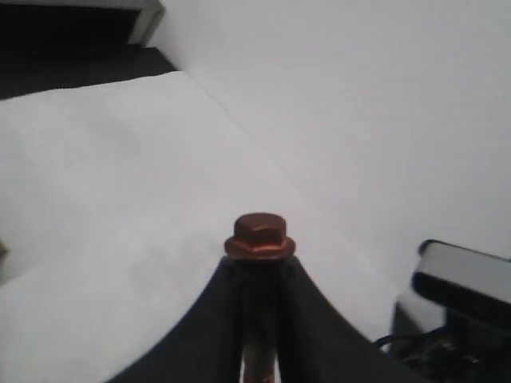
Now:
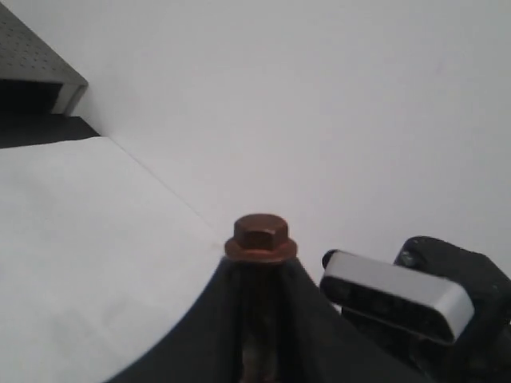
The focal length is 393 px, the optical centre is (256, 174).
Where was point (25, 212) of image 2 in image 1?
[109, 155]
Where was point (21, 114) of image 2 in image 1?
[100, 44]
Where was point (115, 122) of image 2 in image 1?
[192, 56]
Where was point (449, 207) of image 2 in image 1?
out of view
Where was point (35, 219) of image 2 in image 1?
[120, 163]
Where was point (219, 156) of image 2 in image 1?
[303, 102]
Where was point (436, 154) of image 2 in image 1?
out of view
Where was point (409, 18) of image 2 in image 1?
out of view
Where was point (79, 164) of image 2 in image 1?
[158, 103]
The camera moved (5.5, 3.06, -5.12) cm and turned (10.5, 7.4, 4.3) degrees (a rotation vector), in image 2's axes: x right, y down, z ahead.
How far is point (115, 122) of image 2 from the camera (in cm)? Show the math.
Same point in image 1: (192, 56)
Lens distortion: small
Corrected for the turn = (192, 56) rotated by (-10.5, -7.4, -4.3) degrees = (136, 136)
Disparity in x = 136 − 115 = 21 px
Pixels from centre = 136 − 256 = -120 px
Depth = (focal length × move right − pixels from centre × move ahead) / disparity = (393 × 5.5 − (-120) × (-5.12)) / 21 = (2161.5 − 614.4) / 21 = 1547.1 / 21 = 73.7 cm
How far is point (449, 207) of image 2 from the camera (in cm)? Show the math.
Same point in image 1: out of view, so can't triangulate
Estimated depth ≈ 59.6 cm
